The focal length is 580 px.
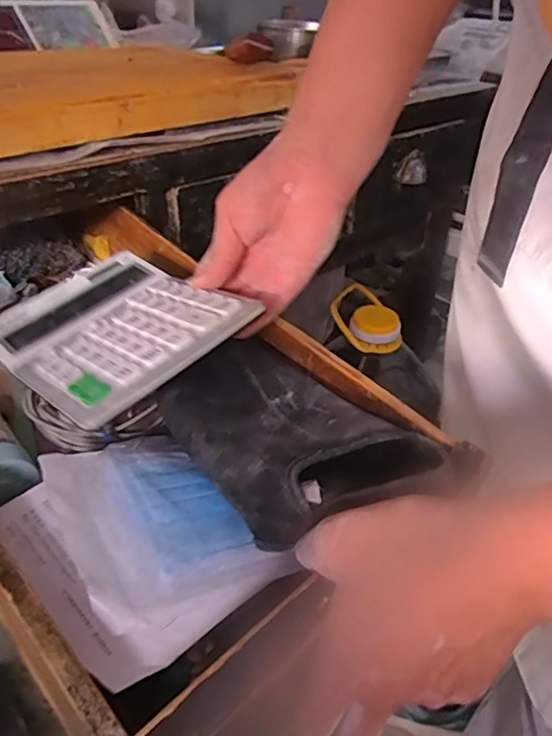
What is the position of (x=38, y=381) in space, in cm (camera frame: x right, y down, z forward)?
(-16.2, 0.9, 39.7)

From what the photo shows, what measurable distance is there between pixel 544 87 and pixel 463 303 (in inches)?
8.97

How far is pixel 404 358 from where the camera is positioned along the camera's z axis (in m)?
1.06

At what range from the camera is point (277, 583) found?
345 mm

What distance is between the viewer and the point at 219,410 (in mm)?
400

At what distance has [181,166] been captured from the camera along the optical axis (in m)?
0.58

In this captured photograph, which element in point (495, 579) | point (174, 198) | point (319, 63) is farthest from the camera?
point (174, 198)

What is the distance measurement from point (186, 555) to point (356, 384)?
18.2 cm

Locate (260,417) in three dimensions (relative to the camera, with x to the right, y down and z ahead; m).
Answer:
(-0.011, 0.034, 0.397)

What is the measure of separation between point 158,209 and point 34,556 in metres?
0.39

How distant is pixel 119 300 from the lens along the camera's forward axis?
467 millimetres

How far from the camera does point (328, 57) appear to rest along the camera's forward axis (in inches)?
14.82

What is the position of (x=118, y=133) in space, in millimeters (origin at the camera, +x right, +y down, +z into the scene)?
(-150, -223, 551)

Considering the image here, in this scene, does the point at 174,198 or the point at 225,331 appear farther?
the point at 174,198

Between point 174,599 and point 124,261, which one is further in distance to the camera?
point 124,261

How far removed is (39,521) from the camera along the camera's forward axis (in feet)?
1.14

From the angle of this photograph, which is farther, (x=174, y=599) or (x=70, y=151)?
(x=70, y=151)

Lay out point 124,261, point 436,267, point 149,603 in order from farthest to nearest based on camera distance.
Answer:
point 436,267, point 124,261, point 149,603

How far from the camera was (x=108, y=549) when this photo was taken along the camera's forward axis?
32.6 cm

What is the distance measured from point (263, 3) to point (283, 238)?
83.6 centimetres

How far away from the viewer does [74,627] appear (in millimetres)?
308

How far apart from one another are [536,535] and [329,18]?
32.9 centimetres
